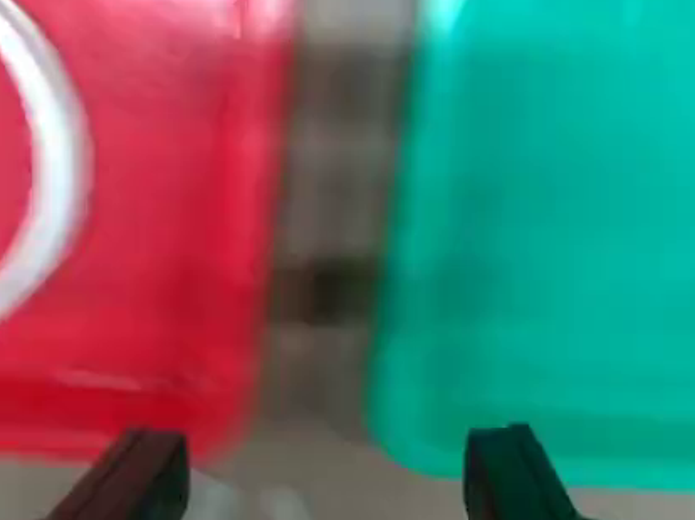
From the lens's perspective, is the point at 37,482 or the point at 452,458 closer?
the point at 452,458

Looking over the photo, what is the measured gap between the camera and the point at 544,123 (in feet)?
0.89

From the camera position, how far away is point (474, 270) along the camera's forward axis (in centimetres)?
29.4

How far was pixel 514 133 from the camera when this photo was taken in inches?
10.72

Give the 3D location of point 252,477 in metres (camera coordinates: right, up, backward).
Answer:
(-0.047, -0.109, -0.331)

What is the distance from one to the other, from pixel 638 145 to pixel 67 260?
25.4cm

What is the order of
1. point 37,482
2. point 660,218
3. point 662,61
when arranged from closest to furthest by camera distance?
point 662,61
point 660,218
point 37,482

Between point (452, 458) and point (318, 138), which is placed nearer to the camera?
point (318, 138)

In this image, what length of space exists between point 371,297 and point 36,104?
16.0 centimetres

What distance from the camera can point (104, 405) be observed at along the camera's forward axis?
0.30m

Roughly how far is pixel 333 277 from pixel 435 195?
6.6 centimetres

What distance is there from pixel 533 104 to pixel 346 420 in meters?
0.17

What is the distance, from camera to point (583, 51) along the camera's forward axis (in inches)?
10.28

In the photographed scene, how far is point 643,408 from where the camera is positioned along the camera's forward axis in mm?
323

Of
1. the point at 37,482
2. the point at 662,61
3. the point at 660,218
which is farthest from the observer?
the point at 37,482

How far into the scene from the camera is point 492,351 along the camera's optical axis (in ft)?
1.01

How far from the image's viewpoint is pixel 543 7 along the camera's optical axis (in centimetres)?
25.5

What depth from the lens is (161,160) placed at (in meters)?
0.27

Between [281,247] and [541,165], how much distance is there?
4.70 inches

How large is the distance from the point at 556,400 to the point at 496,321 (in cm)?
5.5

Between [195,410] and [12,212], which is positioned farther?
[195,410]

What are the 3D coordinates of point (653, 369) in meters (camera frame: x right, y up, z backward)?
(0.151, -0.054, -0.316)

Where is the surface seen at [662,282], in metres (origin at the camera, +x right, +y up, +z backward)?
(0.148, -0.011, -0.299)
